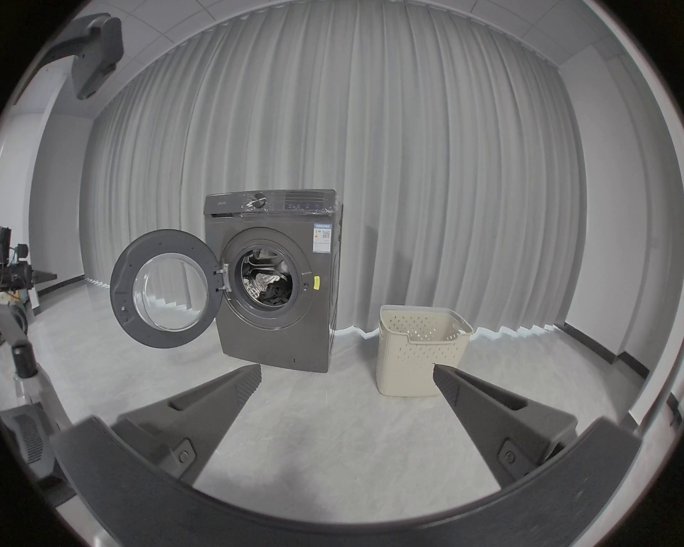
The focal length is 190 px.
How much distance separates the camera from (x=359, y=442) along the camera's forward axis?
509 millimetres

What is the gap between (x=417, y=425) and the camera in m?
0.57

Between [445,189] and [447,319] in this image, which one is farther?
[445,189]

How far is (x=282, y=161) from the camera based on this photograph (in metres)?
1.02

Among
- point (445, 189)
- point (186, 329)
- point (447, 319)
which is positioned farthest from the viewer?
point (445, 189)

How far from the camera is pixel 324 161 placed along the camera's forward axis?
101.2 centimetres

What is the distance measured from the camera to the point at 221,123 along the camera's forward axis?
3.041 feet

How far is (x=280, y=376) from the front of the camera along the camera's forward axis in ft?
2.65

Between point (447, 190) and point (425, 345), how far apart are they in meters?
0.90

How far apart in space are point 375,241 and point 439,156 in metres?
0.67

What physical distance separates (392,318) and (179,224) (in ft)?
5.31

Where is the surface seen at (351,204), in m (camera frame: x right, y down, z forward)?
(0.050, -0.404, 1.045)

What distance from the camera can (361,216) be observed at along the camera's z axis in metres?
1.08

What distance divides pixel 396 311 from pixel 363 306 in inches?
14.80

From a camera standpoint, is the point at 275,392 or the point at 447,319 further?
the point at 447,319

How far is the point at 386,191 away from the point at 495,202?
2.439ft

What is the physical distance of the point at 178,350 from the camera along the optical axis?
830 mm

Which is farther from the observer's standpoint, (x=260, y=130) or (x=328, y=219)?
(x=260, y=130)

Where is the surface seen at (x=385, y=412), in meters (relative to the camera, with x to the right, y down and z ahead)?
(0.174, 0.573, 0.640)

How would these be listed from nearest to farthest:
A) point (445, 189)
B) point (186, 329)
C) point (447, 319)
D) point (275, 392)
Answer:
point (186, 329) → point (275, 392) → point (447, 319) → point (445, 189)

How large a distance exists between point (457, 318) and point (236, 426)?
1.04 m

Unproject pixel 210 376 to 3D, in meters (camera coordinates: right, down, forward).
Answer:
(-0.653, 0.509, 0.718)

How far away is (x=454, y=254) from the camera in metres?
1.06
